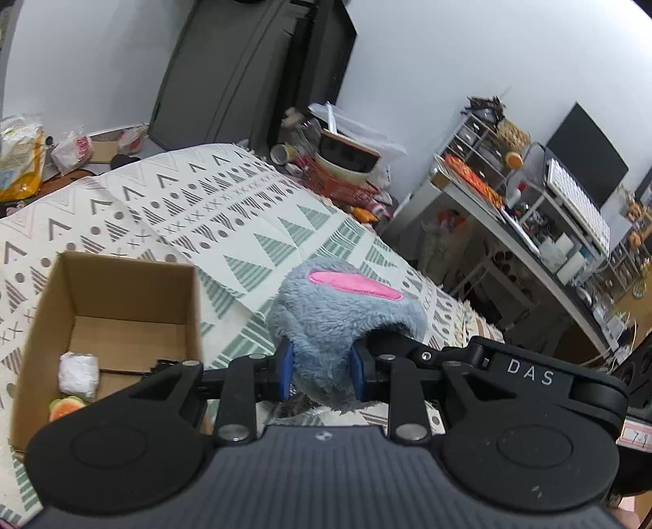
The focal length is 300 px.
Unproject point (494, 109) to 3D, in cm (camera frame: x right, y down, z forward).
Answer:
(54.2, -51.3, 74.7)

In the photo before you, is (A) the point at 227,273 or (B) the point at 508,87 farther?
(B) the point at 508,87

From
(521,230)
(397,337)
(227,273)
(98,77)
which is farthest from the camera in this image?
(98,77)

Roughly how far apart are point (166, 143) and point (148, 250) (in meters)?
1.328

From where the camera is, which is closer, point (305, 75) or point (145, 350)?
point (145, 350)

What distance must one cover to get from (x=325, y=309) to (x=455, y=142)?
87.3cm

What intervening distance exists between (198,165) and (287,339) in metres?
0.545

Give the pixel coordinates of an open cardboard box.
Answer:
(118, 293)

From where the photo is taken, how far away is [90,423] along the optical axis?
5.1 cm

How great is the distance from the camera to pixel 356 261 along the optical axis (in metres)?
0.577

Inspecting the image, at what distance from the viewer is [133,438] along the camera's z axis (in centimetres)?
5.0

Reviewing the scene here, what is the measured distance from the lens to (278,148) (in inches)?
32.71

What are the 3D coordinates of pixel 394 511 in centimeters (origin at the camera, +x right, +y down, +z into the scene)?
(1.2, 4.0, 3.8)

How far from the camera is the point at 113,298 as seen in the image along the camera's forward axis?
0.263 metres

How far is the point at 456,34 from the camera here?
0.723 meters

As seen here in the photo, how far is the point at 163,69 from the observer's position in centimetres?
113.1

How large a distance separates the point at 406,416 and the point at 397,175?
108.5 centimetres

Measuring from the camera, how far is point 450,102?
2.789 feet
